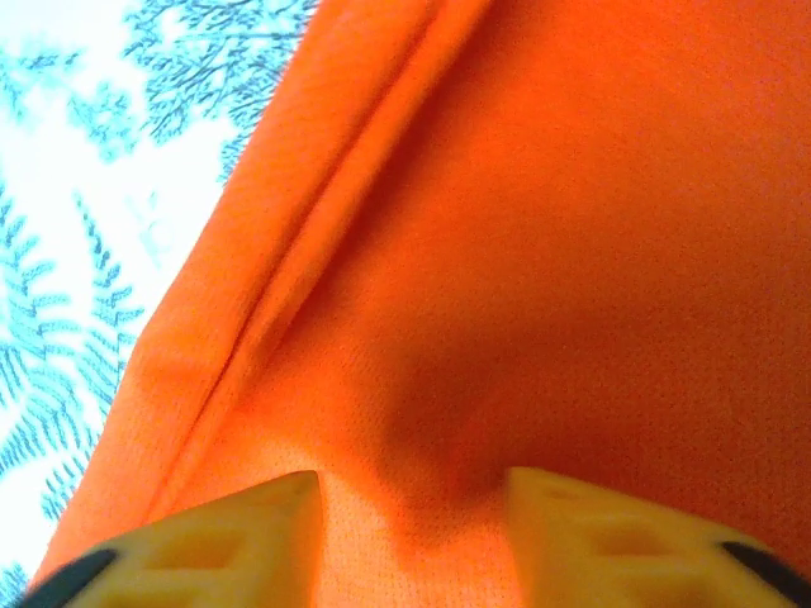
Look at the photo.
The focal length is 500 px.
gripper lateral delta to the orange cloth at x=504, y=237 (centimeters; count left as positive)	-1.6
axial distance tip to the orange cloth at x=504, y=237 (centimeters)	1.7
EE vertical move in image to aim at the orange cloth at x=504, y=237	up
